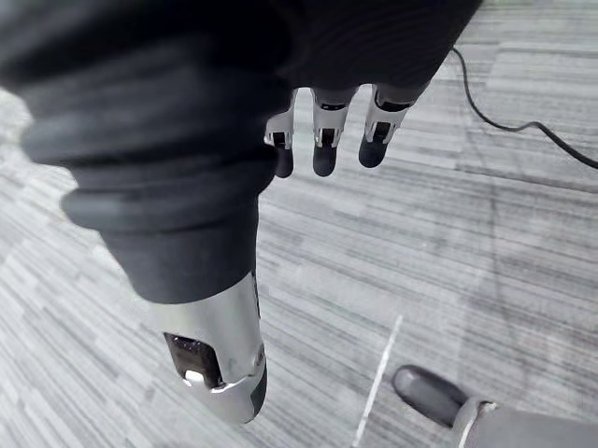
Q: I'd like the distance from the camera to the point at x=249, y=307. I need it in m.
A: 0.065 m
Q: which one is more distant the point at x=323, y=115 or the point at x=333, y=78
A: the point at x=323, y=115
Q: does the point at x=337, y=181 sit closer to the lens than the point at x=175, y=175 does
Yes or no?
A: no
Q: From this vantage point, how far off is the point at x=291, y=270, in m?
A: 0.691 m
